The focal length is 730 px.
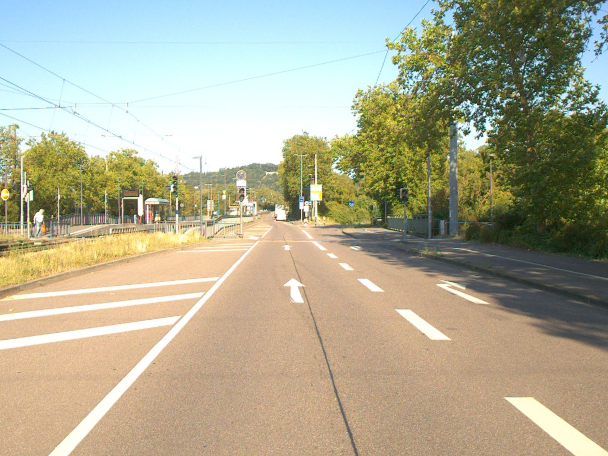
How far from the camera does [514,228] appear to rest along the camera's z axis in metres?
31.5

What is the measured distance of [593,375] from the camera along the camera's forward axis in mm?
7166

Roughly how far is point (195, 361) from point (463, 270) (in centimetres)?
1407

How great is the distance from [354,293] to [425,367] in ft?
22.6

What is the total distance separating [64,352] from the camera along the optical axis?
8.10 metres

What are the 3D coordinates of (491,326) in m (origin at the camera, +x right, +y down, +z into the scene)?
(2.61, 1.30, 10.23)

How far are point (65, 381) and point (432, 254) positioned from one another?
21.6 metres

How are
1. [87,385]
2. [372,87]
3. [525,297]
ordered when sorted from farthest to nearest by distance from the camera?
[372,87] → [525,297] → [87,385]

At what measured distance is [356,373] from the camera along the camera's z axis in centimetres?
714

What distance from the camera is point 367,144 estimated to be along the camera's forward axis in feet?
243

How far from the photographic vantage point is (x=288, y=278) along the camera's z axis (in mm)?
17278

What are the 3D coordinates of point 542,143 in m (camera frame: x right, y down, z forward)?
(9.56, -3.25, 29.33)

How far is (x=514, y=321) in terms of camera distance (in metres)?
10.8

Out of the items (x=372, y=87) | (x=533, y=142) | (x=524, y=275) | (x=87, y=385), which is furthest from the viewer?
(x=372, y=87)

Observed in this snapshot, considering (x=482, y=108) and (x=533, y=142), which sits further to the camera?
(x=482, y=108)

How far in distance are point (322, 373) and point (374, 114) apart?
71.6 m

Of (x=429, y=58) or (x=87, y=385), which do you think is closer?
(x=87, y=385)

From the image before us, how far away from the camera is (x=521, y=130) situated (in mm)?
29555

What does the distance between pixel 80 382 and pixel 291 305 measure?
595cm

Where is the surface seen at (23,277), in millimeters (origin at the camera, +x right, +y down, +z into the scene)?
(-5478, 927, 14428)

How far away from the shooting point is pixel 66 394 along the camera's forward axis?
6.19 metres

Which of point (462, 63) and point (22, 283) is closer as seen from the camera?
point (22, 283)

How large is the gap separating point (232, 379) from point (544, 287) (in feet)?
35.2
